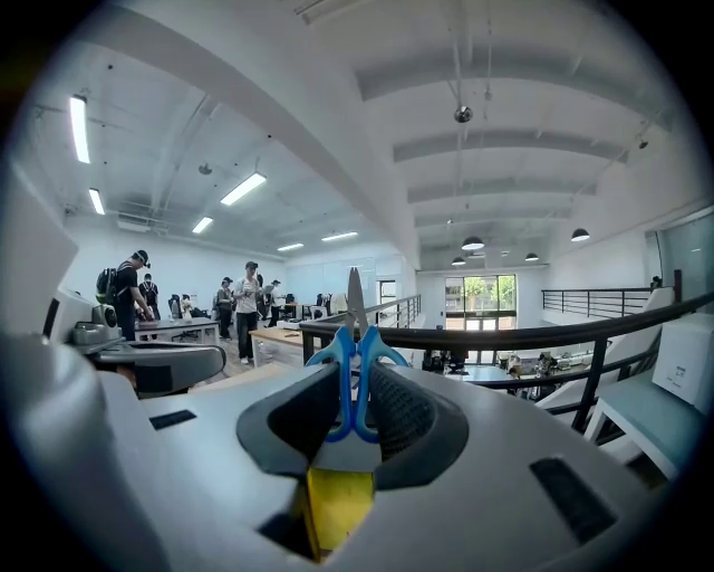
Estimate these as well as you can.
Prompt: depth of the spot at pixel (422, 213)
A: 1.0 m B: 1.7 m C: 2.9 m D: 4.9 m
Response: D: 4.9 m

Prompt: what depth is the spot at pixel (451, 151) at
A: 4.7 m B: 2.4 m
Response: B: 2.4 m

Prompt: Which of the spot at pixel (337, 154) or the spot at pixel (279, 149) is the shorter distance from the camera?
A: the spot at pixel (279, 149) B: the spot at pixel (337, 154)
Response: B: the spot at pixel (337, 154)

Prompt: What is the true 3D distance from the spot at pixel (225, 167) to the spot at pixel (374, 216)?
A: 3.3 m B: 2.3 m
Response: A: 3.3 m

